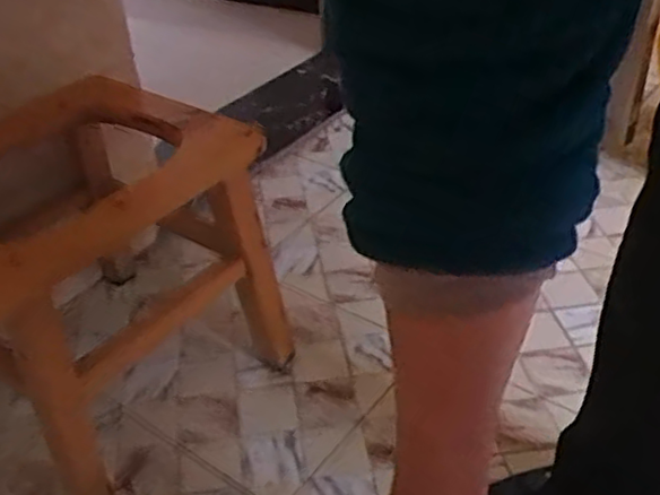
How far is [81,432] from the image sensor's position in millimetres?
822

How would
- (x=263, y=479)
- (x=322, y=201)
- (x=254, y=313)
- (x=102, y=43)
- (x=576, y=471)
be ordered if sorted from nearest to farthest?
(x=576, y=471), (x=263, y=479), (x=254, y=313), (x=102, y=43), (x=322, y=201)

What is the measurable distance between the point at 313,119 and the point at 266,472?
2.768 ft

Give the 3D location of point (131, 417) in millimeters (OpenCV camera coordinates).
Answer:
(-237, 204, 852)

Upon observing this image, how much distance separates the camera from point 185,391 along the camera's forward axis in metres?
0.88

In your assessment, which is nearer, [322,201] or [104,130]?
[104,130]

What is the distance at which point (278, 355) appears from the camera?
901mm

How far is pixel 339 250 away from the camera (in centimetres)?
109.9

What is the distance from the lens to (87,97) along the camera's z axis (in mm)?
847

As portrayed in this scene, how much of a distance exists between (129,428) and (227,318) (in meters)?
0.20

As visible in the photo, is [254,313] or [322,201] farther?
[322,201]

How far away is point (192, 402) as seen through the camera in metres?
0.87

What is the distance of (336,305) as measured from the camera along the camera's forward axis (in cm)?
101.0

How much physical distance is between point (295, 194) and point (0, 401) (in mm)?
585

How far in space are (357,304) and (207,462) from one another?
1.062 feet

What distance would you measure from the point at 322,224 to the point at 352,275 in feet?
0.41

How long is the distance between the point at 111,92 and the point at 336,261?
1.329 ft

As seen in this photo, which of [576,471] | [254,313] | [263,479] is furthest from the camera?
[254,313]

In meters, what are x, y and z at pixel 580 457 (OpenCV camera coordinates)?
(0.209, 0.177, 0.628)

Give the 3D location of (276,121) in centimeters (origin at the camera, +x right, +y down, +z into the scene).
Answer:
(-10.6, -24.7, 143.0)

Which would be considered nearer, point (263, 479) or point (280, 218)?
point (263, 479)

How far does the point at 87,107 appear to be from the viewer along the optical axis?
0.86 meters

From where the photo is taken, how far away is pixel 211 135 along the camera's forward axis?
2.514 ft
